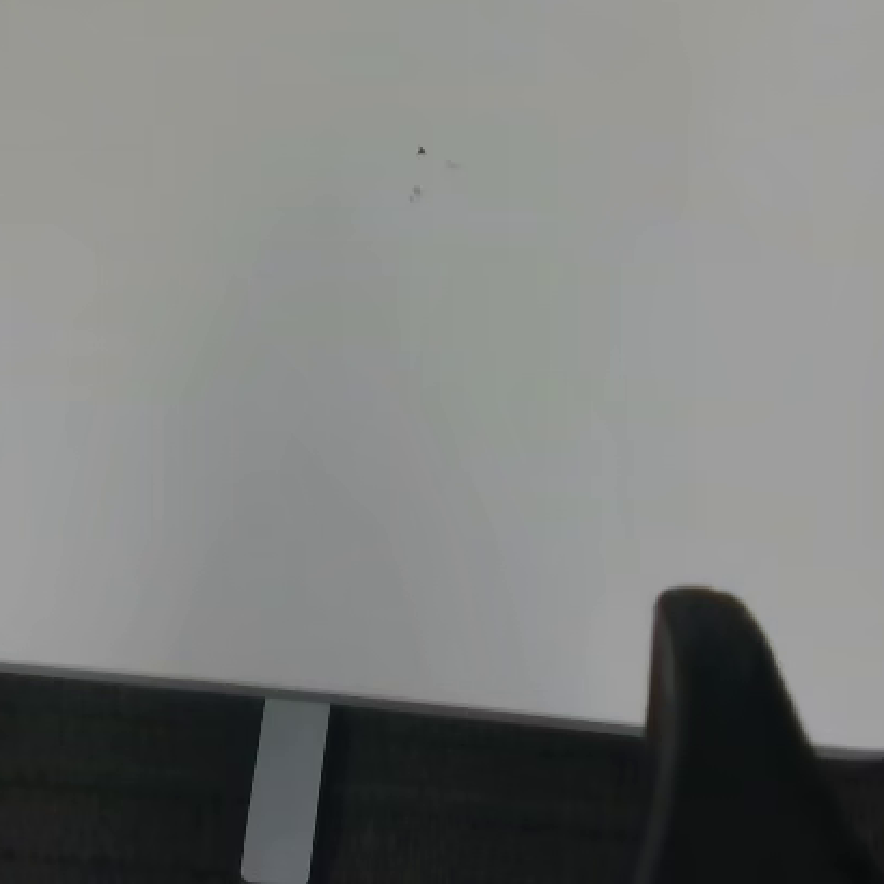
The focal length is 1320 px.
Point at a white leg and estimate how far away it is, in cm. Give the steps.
Pixel: (277, 824)
Opposite edges: (252, 789), (319, 797)
Apparent size = √((319 - 252)² + (797 - 789)²) = 67 px
Physical size ≈ 6.2 cm
Depth = focal length × physical size / apparent size = 1320 × 6.2 / 67 = 122.1 cm
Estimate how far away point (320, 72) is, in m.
0.58
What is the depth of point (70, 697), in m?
1.28
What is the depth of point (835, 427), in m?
0.51
